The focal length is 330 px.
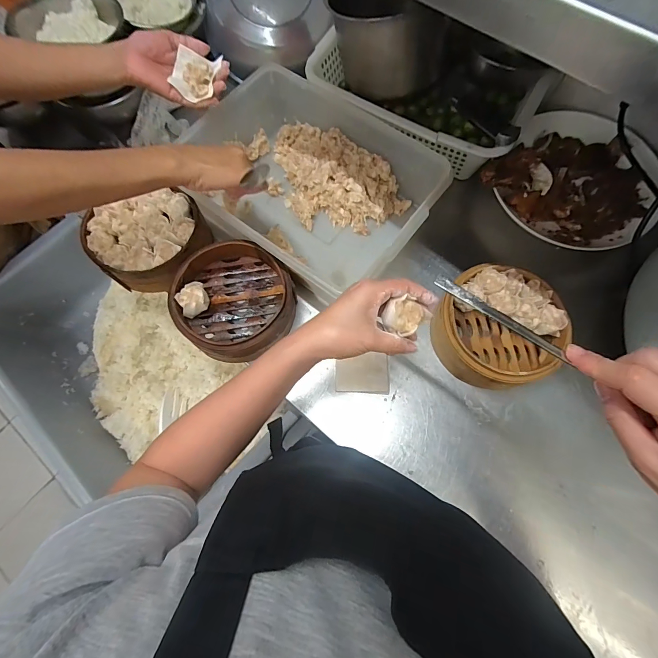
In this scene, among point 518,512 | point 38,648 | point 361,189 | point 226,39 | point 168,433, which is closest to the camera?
point 38,648

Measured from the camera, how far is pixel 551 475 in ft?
1.44

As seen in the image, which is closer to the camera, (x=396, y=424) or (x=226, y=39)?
(x=396, y=424)

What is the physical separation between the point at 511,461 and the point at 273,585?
390 mm

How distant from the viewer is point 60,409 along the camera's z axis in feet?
2.07

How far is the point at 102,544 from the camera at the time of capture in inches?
7.87

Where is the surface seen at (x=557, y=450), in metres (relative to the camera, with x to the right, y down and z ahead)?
(0.304, 0.161, 0.445)

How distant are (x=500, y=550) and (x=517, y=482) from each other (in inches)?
8.32

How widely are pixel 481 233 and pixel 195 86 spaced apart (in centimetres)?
51.3

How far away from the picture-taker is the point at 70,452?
63.3 cm

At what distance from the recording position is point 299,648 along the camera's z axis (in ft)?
0.50

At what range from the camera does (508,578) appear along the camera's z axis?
0.781 ft

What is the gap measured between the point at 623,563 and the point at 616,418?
0.31 meters

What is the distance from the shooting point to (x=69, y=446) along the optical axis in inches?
24.91

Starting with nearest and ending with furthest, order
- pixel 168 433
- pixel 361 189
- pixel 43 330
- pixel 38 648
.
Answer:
pixel 38 648 → pixel 168 433 → pixel 361 189 → pixel 43 330

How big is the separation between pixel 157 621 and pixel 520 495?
0.44m

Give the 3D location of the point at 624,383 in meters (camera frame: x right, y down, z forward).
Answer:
(0.184, 0.034, 0.209)

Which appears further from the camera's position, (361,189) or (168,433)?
(361,189)

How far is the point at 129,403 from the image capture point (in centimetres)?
66.1

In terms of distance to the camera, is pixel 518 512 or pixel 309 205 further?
pixel 309 205

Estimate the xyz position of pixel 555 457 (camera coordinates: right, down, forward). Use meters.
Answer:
(0.300, 0.170, 0.444)

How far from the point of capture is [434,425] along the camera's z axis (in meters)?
0.46

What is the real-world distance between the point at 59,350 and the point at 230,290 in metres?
0.56
